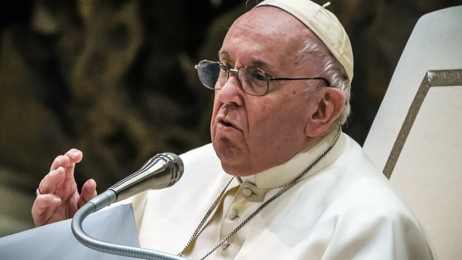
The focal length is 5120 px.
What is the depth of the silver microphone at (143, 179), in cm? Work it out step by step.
Opposite edges: (108, 189), (183, 163)
True size across the view: about 11.3 cm
Size in pixels = sqrt((183 - 108)^2 + (189 - 163)^2) = 79 px
Depth = focal length * true size / size in pixels = 5120 * 11.3 / 79 = 732.4 cm
